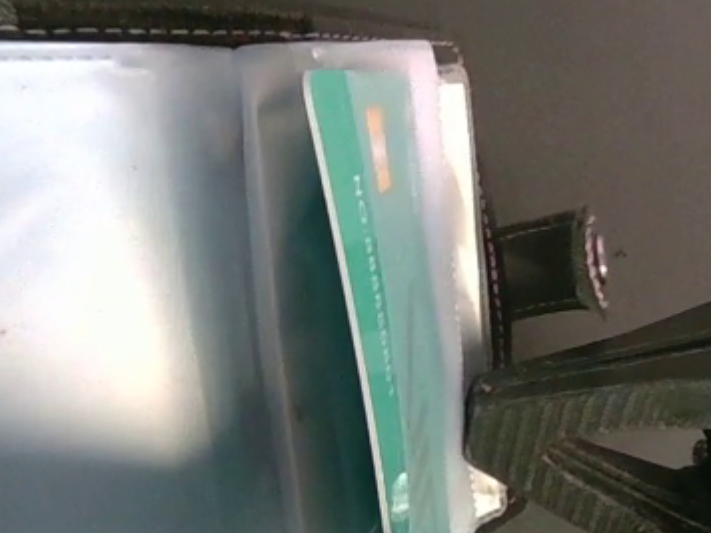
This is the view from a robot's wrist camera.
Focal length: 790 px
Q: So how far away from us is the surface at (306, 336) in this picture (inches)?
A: 4.8 in
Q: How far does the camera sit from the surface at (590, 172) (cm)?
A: 21.6 cm
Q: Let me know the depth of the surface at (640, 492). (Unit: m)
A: 0.154 m
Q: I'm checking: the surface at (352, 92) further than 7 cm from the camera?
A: Yep
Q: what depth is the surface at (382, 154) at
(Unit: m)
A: 0.119 m
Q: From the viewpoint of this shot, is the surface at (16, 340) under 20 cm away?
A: Yep
